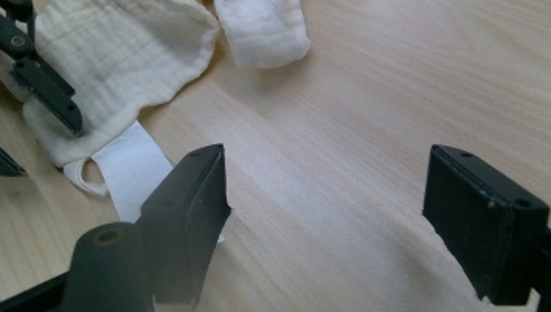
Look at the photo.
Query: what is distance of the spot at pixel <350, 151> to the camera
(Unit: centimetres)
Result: Looks like 15 centimetres.
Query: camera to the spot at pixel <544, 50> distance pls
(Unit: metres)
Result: The camera is 0.16 metres from the spot at pixel <544, 50>.
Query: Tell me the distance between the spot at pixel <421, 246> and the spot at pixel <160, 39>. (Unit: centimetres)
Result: Just about 19 centimetres.
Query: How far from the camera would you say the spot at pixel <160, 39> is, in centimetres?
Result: 21 centimetres, roughly.
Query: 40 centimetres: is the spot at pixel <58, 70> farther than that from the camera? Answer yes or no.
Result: no
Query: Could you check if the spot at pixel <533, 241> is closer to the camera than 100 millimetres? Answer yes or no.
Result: yes
